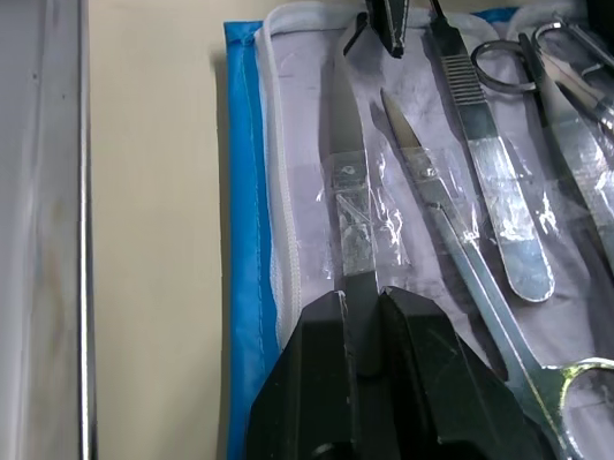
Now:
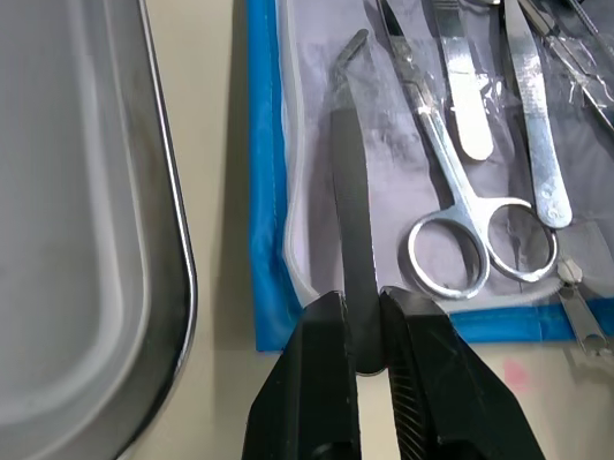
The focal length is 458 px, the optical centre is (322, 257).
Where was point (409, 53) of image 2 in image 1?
[428, 166]
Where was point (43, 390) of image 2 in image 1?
out of view
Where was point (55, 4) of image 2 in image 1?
[17, 138]
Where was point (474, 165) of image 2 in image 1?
[527, 305]
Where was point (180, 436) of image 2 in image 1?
out of view
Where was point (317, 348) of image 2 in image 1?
on the gripper
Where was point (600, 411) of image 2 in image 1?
out of view
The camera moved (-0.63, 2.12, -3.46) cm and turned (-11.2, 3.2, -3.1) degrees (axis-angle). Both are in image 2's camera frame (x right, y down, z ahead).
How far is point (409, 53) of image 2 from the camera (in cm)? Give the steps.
Same point in image 1: (428, 166)
Lens distortion: small
With the camera's turn undone = (428, 166) rotated by (11.2, -3.2, 3.1) degrees = (414, 75)
Parallax in y = 75 - 53 = 22 px
Pixels from centre = 75 - 257 = -182 px
Depth = (focal length * move down - pixels from centre * move ahead) / parallax = (458 * 2.12 - (-182) * (-3.46)) / 22 = (970.96 - 629.72) / 22 = 341.24 / 22 = 15.5 cm
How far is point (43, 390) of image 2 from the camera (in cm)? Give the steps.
Same point in image 1: out of view, so can't triangulate
Estimated depth ≈ 11.9 cm
